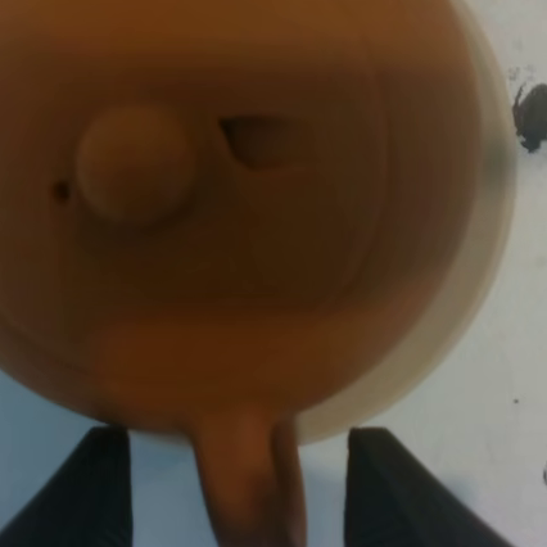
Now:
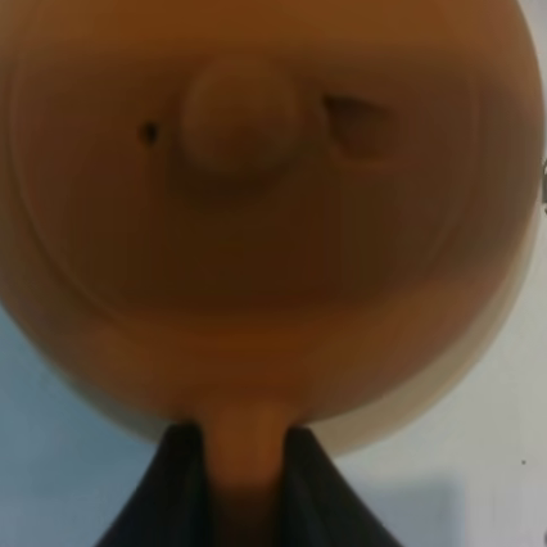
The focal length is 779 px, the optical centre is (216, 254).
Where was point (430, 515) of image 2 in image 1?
[426, 461]
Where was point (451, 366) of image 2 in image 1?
[436, 310]
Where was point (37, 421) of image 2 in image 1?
[26, 397]
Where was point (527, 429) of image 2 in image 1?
[517, 367]
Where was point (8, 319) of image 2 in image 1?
out of view
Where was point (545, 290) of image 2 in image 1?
[526, 225]
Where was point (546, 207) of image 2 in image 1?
[521, 139]
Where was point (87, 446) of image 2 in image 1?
[78, 417]
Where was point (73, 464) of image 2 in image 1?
[65, 436]
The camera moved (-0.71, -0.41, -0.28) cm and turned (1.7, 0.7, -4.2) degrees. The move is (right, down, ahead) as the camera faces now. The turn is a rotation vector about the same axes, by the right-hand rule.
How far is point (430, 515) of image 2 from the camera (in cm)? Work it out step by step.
Same point in image 1: (426, 461)
Lens distortion: small
Without the rotation = (426, 461) rotated by (-1.7, -0.7, 4.2) degrees = (401, 500)
Disparity in x = 401 − 430 = -29 px
Pixels from centre = 401 − 216 = 185 px
Depth = (focal length × move right − pixels from centre × move ahead) ÷ disparity = (779 × (-0.71) − 185 × (-0.28)) ÷ (-29) = (-553.09 − (-51.8)) ÷ (-29) = -501.29 ÷ (-29) = 17.3 cm
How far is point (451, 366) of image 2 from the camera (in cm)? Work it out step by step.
Same point in image 1: (436, 310)
Lens distortion: small
Without the rotation = (436, 310) rotated by (-1.7, -0.7, 4.2) degrees = (421, 349)
Disparity in x = 421 − 451 = -30 px
Pixels from centre = 421 − 216 = 205 px
Depth = (focal length × move right − pixels from centre × move ahead) ÷ disparity = (779 × (-0.71) − 205 × (-0.28)) ÷ (-30) = (-553.09 − (-57.4)) ÷ (-30) = -495.69 ÷ (-30) = 16.5 cm
